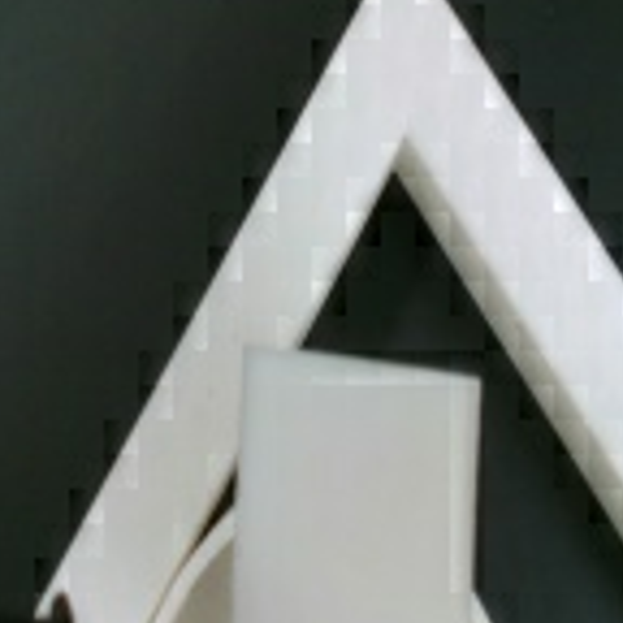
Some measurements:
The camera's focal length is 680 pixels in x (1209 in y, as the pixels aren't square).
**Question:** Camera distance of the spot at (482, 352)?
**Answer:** 19.3 cm

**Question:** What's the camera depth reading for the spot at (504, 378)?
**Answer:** 19.2 cm

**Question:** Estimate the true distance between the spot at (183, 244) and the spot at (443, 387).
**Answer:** 11.0 cm

